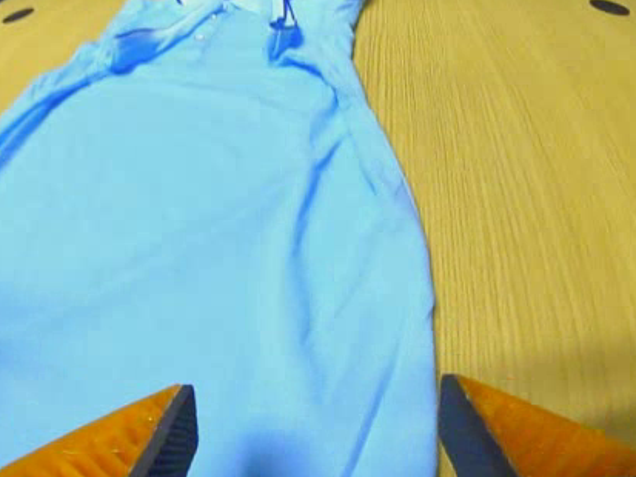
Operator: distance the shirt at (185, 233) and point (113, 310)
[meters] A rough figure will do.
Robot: 0.06 m
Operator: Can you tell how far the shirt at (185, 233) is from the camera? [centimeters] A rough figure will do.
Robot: 27 cm
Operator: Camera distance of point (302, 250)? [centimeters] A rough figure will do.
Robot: 26 cm
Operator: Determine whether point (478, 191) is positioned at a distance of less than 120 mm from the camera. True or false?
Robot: false
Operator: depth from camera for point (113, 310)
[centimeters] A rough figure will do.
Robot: 23 cm
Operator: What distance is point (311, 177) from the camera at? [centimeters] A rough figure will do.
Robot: 29 cm
